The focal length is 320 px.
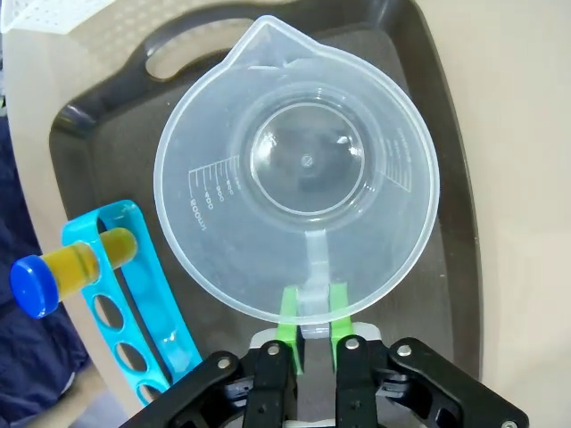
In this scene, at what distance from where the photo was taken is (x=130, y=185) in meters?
0.230

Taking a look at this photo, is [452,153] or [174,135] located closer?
[174,135]

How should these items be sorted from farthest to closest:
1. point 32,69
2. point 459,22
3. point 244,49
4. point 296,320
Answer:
point 32,69
point 459,22
point 296,320
point 244,49

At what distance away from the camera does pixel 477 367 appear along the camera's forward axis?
0.209 metres

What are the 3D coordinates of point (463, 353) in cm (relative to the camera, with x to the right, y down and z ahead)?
(14.5, 11.1, 22.5)

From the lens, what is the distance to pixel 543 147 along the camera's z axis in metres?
0.192

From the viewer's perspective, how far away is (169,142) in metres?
0.098

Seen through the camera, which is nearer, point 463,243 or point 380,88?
point 380,88

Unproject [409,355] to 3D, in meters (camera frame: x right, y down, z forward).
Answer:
(0.039, 0.044, 0.094)

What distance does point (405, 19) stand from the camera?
16.9cm

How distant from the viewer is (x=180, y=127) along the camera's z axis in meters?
0.101

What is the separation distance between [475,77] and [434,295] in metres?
0.165

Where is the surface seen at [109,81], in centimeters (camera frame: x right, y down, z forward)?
(-12.7, -9.8, 19.1)

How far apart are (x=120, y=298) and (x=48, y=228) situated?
14.7 centimetres

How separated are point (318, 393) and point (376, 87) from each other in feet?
0.820

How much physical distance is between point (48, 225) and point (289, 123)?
0.250 metres

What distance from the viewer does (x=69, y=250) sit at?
0.165m

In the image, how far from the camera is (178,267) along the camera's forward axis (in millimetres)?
241

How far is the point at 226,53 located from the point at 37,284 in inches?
7.28

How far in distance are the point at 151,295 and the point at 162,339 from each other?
0.115 ft

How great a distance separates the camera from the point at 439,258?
0.217 meters

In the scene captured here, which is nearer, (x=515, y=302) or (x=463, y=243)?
(x=463, y=243)

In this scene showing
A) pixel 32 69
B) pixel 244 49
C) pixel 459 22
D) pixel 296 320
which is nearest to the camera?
pixel 244 49
